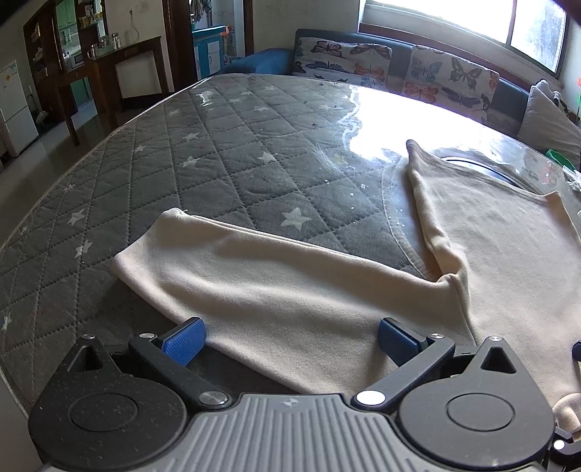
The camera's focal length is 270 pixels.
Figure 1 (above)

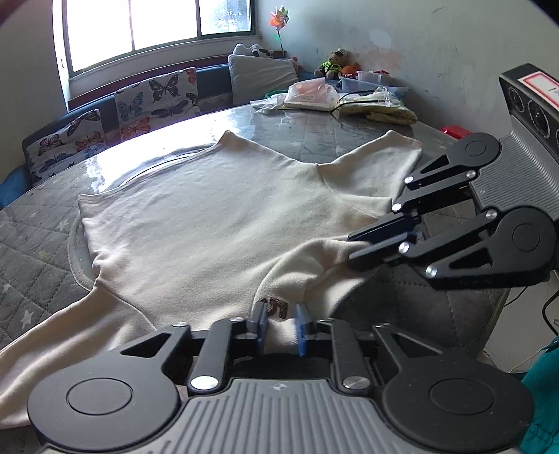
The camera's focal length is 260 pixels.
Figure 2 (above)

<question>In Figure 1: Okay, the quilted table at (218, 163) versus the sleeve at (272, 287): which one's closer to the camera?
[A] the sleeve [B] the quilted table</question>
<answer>A</answer>
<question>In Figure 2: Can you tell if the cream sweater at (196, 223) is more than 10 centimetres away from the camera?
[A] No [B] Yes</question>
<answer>B</answer>
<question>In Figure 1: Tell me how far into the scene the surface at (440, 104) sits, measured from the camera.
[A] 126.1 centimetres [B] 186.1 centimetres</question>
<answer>A</answer>
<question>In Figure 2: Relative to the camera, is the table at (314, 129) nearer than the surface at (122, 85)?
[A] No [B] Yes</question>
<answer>B</answer>
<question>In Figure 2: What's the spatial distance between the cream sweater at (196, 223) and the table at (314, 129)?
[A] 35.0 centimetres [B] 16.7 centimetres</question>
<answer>A</answer>
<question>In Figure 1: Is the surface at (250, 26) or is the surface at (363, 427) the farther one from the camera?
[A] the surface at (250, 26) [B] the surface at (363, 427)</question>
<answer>A</answer>
